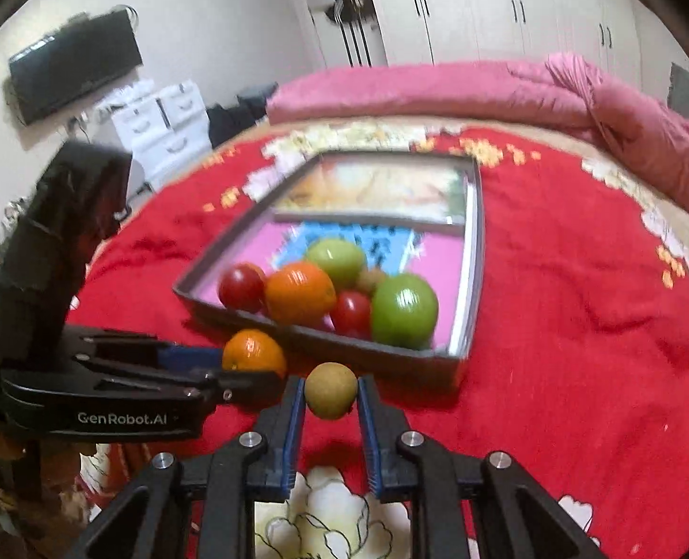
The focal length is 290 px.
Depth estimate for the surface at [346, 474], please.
about 12.6 centimetres

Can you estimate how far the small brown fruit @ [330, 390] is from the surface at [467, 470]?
about 5.9 centimetres

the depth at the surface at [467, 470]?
about 6.3 centimetres

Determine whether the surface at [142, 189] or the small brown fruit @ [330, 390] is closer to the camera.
the small brown fruit @ [330, 390]

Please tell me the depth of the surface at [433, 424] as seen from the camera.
about 13.7 centimetres

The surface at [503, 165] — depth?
about 33.0 centimetres

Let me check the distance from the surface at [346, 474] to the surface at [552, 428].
about 11.6 centimetres

